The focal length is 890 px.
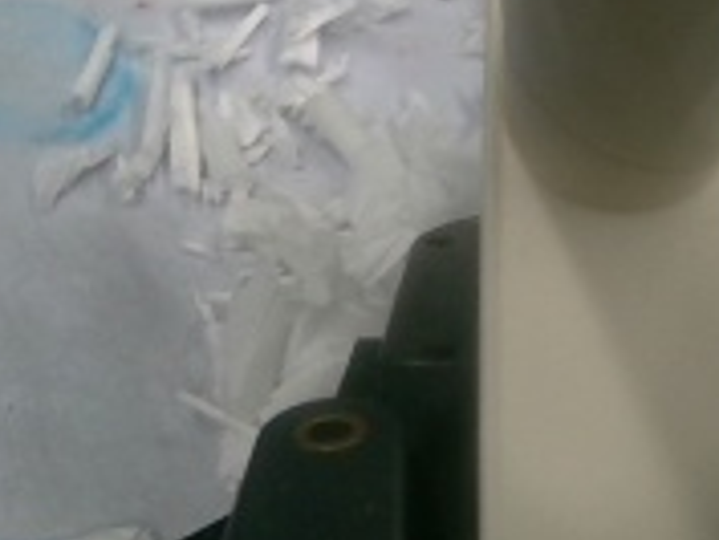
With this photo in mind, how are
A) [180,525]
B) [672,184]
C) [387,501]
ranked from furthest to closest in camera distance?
[180,525], [672,184], [387,501]

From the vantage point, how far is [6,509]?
17.4cm

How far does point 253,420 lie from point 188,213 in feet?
0.17

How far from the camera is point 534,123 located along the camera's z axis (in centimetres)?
8.9

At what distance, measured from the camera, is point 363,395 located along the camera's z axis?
0.279ft

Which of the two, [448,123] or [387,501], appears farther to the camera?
[448,123]

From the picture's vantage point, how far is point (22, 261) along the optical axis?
20.0 cm

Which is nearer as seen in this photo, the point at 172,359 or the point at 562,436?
the point at 562,436

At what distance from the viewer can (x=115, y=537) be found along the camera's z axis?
0.17 meters

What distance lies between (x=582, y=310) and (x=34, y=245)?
15.0 cm

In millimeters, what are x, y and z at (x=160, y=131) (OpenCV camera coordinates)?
(-46, -33, 222)

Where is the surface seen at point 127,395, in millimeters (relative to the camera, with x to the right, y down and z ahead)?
(-45, 25, 188)

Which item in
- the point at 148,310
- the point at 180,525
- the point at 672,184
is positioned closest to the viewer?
the point at 672,184

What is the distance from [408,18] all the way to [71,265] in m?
0.12

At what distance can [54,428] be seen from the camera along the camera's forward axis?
18.2cm

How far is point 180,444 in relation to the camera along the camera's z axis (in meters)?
0.18

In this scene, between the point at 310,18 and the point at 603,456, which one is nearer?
the point at 603,456

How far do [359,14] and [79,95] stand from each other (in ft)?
0.25

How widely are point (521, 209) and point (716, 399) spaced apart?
2.7 cm

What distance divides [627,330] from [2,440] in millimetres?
138

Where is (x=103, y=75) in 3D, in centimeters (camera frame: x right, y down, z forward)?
(-6.0, -4.7, 22.9)

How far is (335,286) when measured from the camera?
204mm

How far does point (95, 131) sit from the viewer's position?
0.22 metres
